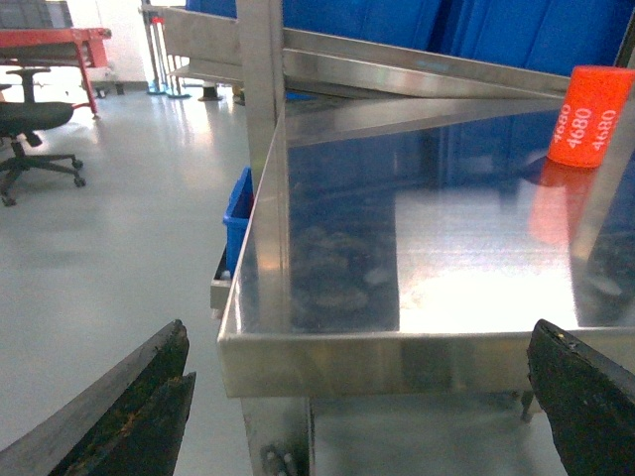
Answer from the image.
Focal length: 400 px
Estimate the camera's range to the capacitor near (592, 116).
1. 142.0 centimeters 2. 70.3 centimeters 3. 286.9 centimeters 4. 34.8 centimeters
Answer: 4
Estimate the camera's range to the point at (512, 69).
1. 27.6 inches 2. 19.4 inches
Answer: 1
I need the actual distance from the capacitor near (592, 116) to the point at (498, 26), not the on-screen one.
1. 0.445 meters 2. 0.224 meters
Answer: 1
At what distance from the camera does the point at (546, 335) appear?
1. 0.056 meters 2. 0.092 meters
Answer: 2
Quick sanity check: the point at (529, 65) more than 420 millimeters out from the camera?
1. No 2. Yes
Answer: 2
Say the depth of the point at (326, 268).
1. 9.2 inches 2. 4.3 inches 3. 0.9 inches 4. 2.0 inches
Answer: 1
